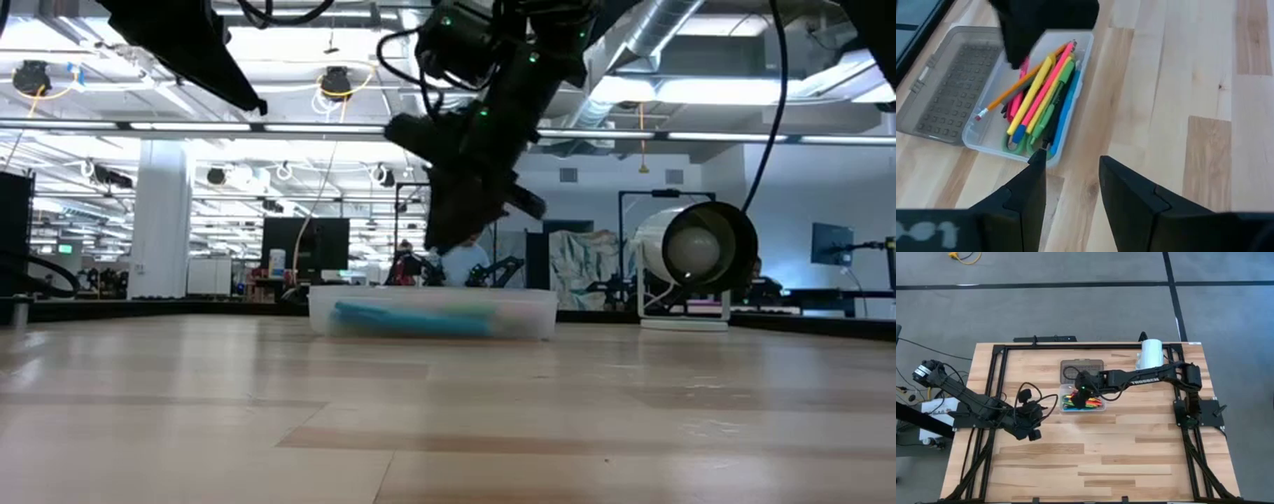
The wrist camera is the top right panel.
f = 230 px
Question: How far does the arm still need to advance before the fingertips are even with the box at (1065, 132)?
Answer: 16.7 cm

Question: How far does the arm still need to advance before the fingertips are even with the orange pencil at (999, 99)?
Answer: 22.2 cm

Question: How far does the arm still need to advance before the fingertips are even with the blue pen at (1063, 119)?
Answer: 18.3 cm

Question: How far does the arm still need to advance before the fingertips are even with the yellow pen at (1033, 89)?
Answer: 21.7 cm

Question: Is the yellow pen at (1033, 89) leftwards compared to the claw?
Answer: yes

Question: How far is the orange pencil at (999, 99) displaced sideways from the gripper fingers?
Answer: 9.0 cm to the left

